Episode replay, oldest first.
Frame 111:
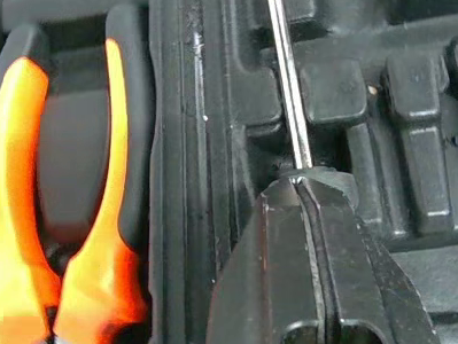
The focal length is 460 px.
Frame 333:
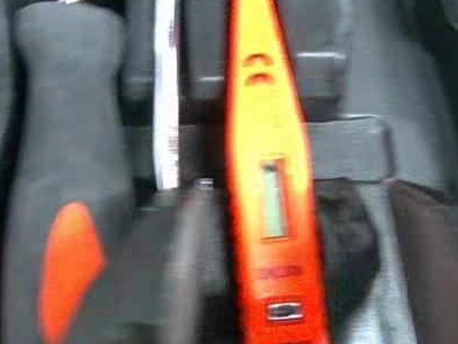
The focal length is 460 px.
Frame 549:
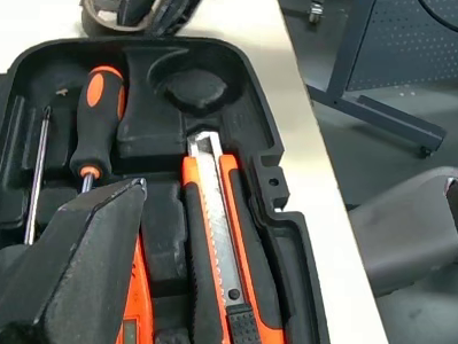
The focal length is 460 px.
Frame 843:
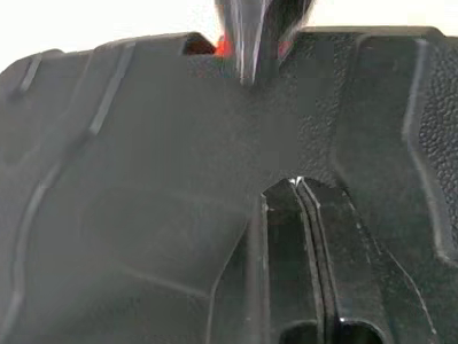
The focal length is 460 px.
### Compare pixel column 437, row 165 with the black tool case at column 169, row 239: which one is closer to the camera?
pixel column 437, row 165

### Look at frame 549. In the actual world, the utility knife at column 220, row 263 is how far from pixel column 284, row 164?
8.1 centimeters

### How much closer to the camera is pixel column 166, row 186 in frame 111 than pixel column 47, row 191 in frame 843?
4.3 centimeters

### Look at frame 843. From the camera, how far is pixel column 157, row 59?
15.6 centimeters

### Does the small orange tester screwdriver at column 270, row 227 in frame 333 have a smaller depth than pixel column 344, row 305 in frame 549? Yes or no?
yes

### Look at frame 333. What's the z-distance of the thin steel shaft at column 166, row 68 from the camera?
10.2 centimeters

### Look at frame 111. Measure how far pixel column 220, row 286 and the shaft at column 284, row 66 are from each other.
7.3 centimeters

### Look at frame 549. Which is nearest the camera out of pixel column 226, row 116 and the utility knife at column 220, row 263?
the utility knife at column 220, row 263

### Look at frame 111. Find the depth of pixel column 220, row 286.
6.8 centimeters

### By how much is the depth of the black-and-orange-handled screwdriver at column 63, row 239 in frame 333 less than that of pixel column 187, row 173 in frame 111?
3.3 centimeters

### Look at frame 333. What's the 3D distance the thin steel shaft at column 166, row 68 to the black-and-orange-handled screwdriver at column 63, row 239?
4.4 centimeters

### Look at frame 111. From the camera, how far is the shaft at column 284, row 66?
12.3 centimeters

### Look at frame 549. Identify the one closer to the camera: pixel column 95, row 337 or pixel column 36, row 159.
pixel column 95, row 337

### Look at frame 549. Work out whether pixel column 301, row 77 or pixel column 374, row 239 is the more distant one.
pixel column 374, row 239

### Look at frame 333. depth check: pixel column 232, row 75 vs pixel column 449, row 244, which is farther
pixel column 232, row 75

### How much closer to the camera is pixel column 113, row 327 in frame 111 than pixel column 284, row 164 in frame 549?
15.0 centimeters

